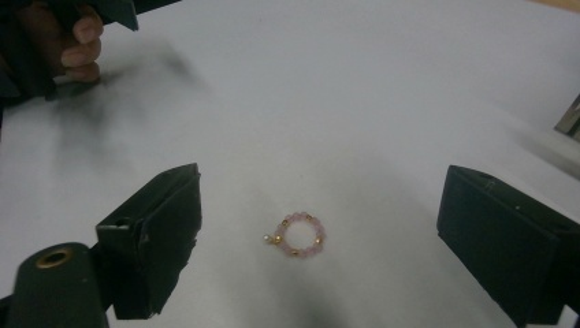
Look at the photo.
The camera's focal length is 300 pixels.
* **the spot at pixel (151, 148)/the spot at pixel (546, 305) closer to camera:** the spot at pixel (546, 305)
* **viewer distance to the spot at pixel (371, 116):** 22.2 centimeters
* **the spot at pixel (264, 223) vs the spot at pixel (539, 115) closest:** the spot at pixel (264, 223)
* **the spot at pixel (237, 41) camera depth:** 32.3 centimeters
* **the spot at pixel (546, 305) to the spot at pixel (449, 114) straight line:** 17.3 centimeters
